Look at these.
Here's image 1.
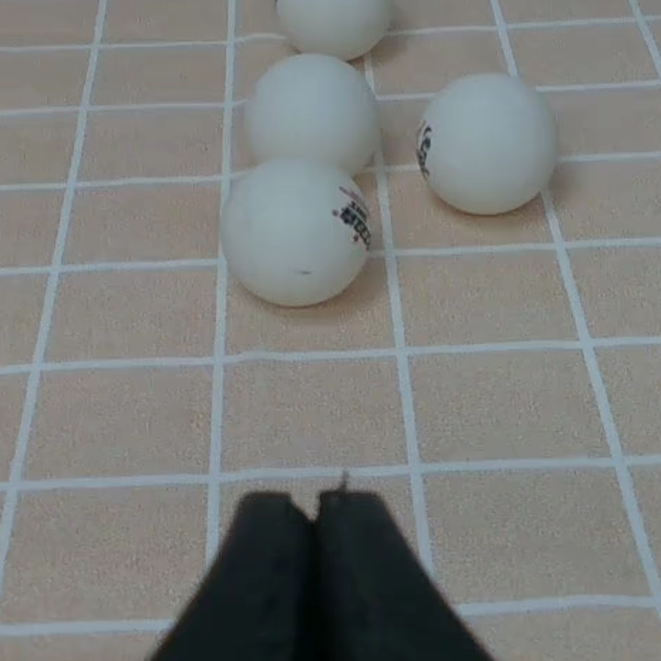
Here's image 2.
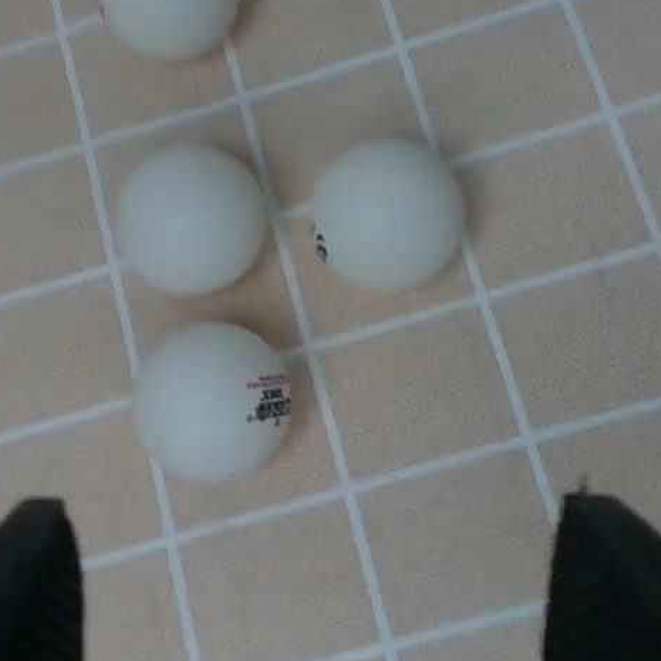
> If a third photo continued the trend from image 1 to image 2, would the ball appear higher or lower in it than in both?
lower
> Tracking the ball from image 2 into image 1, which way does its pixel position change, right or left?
right
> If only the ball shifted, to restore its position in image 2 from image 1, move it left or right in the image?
left
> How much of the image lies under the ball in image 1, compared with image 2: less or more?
more
